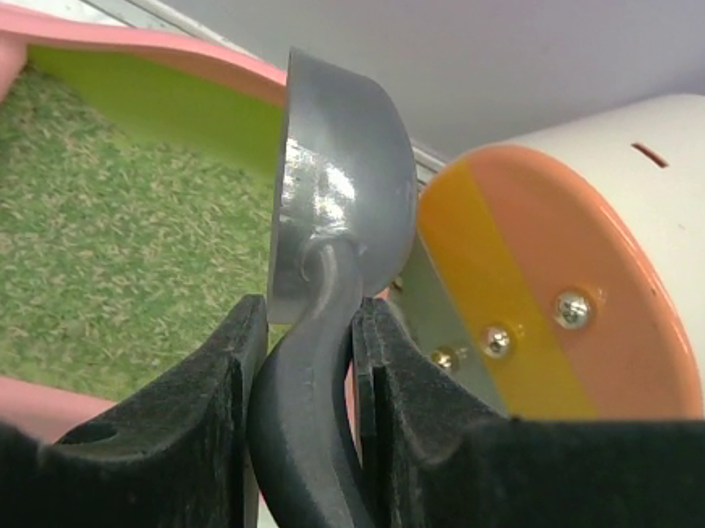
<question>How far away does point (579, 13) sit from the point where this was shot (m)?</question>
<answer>0.423 m</answer>
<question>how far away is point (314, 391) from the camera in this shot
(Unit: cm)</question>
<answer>10.9 cm</answer>
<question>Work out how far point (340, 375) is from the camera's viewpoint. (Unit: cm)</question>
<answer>11.6 cm</answer>
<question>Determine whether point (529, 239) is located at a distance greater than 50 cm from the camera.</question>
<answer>no</answer>
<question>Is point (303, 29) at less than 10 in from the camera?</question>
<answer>no</answer>
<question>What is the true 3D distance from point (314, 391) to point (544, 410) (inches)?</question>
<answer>12.9 in</answer>
